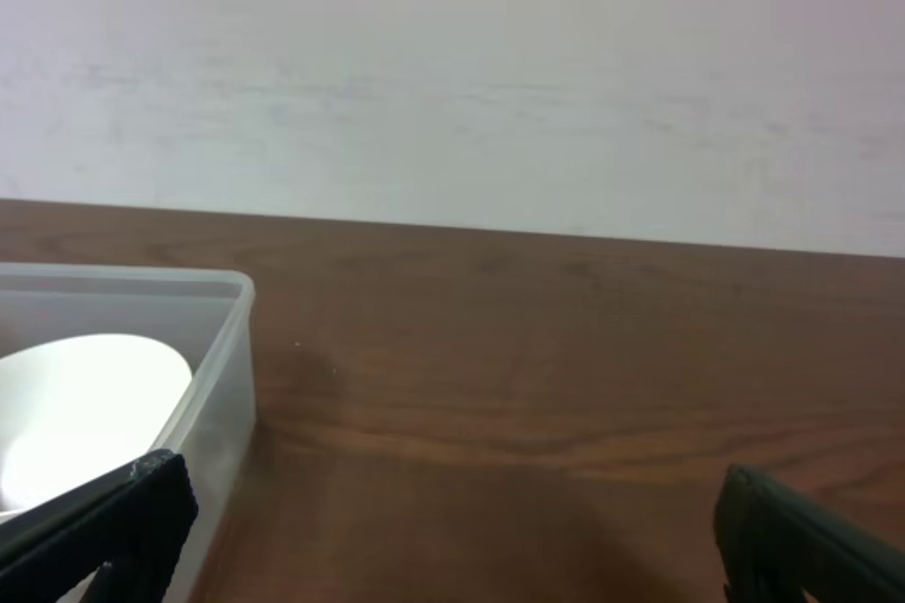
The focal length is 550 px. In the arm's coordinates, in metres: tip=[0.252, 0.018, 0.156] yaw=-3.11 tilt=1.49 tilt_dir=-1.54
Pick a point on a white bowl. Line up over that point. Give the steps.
White bowl: pixel (53, 415)
Where the gripper would land: below the picture
Error right in the picture ≈ -0.200 m
Error up in the picture ≈ 0.147 m
Picture right, in the arm's axes = (cos(yaw), sin(yaw)) = (cos(-3.11), sin(-3.11)) = (-1.000, -0.032)
Picture up, in the arm's axes = (-sin(yaw), cos(yaw)) = (0.032, -1.000)
Move = error right × picture right + error up × picture up = -0.200 × (-1.000, -0.032) + 0.147 × (0.032, -1.000) = (0.205, -0.141) m
New position = tip + move = (0.252, 0.018) + (0.205, -0.141) = (0.457, -0.123) m
Length of the move = √(0.205² + (-0.141)²) = 0.249 m
Lined up before the move (within 0.02 m)? 0.249 ≥ 0.02, so no
